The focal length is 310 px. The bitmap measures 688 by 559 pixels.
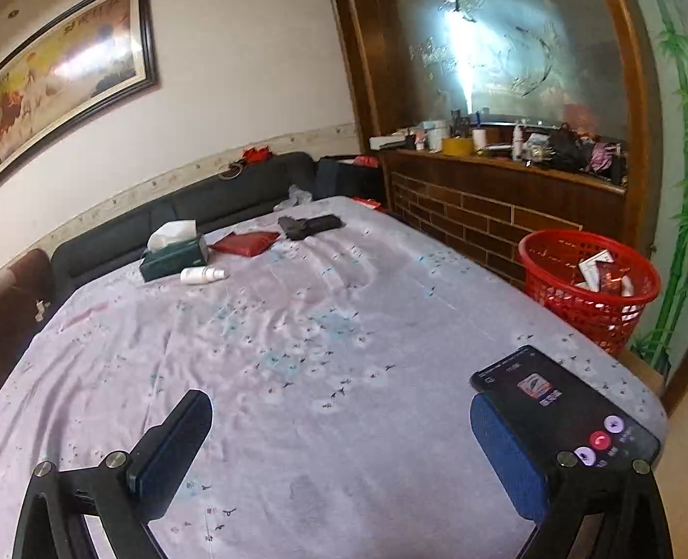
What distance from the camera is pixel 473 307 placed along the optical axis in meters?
0.312

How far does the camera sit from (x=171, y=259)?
544mm

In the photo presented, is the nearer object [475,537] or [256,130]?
[475,537]

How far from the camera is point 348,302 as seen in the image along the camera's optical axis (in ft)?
1.196

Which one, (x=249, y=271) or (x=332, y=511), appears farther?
(x=249, y=271)

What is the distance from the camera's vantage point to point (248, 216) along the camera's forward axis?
5.053 ft

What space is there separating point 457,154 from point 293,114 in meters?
1.252

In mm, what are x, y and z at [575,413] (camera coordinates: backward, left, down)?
(-156, -166, 91)

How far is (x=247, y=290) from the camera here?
0.440 metres

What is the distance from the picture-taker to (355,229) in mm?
593

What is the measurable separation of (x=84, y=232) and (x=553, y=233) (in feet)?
7.255

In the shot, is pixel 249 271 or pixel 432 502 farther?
pixel 249 271

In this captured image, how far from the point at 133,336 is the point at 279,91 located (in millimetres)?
1745

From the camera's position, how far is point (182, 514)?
14.6 centimetres

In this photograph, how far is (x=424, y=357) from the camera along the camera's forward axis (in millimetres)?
263

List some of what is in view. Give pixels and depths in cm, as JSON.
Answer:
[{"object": "cloth-covered table", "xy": [293, 321], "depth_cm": 34.8}, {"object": "white bottle", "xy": [201, 275], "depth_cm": 48.8}, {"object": "tissue box", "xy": [173, 258], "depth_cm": 54.4}, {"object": "red packet", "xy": [245, 243], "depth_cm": 59.6}]

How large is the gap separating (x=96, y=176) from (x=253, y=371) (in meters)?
1.978

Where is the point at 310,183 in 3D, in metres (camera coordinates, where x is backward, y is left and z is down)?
(-1.584, 0.177, -0.517)
